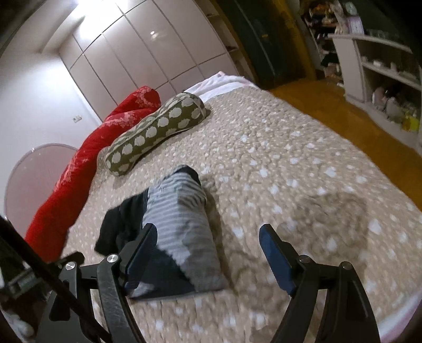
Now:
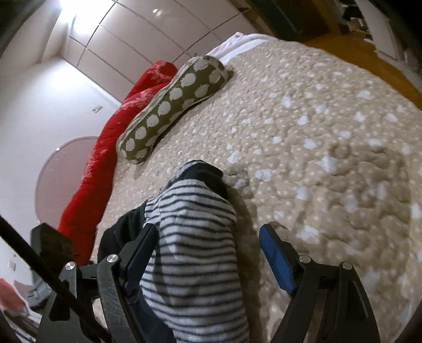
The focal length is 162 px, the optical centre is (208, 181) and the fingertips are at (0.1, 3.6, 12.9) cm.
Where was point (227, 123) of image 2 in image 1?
[201, 150]
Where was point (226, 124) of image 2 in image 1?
[201, 150]
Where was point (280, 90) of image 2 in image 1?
[241, 130]
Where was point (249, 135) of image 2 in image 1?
[217, 157]
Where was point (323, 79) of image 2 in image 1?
[271, 124]
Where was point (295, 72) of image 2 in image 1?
[254, 118]
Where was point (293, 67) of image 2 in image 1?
[254, 114]
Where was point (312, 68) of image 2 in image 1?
[266, 116]
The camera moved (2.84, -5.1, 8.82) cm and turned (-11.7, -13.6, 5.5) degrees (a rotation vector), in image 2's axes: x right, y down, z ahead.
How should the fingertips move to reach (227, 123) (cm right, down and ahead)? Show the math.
Same point in image 1: (201, 150)
Lens distortion: too large to triangulate
Estimated depth: about 23.8 cm
Right of the camera: about 2.9 cm
Down from the camera: about -8.9 cm
Offset = (right, down, depth) - fingertips = (2.9, -8.9, 23.8) - (0.1, 3.6, 12.9) = (2.8, -12.5, 10.9) cm
Between the fingers? no
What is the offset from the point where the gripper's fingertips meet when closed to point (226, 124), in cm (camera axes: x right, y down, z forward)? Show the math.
Same point in image 1: (201, 150)
Lens distortion: too large to triangulate
Estimated depth: about 24.0 cm
Right of the camera: about 2.8 cm
Down from the camera: about -8.9 cm
Offset = (right, down, depth) - fingertips = (2.8, -8.9, 24.0) - (0.1, 3.6, 12.9) = (2.7, -12.5, 11.1) cm
Between the fingers? no
